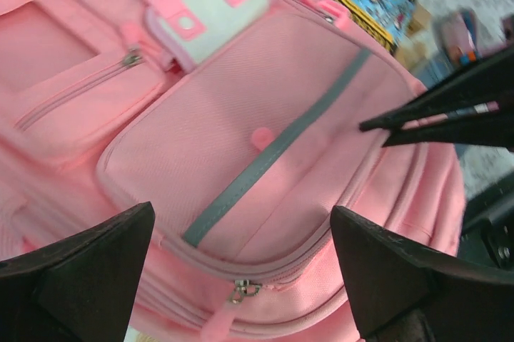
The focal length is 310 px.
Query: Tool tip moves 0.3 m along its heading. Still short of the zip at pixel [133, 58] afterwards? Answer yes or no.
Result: no
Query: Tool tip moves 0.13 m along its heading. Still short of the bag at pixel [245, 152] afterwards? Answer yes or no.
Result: no
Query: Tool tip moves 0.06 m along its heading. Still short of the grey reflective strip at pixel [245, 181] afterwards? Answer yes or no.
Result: no
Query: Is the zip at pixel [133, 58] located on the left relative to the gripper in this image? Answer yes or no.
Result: yes
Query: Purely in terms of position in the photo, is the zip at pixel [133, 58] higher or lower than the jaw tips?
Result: higher
